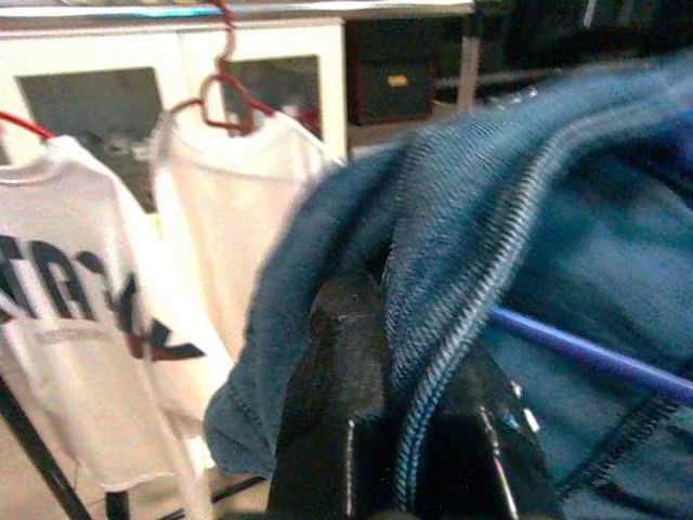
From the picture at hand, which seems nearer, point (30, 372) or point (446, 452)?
point (446, 452)

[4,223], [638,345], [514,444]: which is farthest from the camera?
[4,223]

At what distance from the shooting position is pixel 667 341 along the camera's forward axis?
0.329 feet

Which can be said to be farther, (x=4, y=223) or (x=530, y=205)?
(x=4, y=223)

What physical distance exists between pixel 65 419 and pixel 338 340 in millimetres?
619

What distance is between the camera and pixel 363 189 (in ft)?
0.341

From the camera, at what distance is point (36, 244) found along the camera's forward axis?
0.417m

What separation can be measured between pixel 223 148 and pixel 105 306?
202mm

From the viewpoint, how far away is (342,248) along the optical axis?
10.8 centimetres

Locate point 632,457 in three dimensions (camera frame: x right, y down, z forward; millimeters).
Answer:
(70, 49, 108)

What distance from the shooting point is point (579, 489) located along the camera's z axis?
0.110 metres

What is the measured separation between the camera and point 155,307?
0.425 meters

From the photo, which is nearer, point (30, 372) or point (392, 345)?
point (392, 345)

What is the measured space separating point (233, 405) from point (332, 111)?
1.009 meters

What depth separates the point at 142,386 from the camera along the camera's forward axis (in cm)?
51.5

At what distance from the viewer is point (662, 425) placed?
104mm

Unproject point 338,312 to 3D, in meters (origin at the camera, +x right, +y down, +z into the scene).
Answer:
(-0.002, 0.009, 0.072)

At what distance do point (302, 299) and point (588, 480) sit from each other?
8.5cm

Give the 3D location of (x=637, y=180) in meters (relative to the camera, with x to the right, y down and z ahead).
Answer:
(0.072, -0.020, 0.109)

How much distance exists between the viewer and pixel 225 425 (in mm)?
156

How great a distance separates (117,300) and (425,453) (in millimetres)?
439

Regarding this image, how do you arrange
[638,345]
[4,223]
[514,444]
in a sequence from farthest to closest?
[4,223] → [638,345] → [514,444]
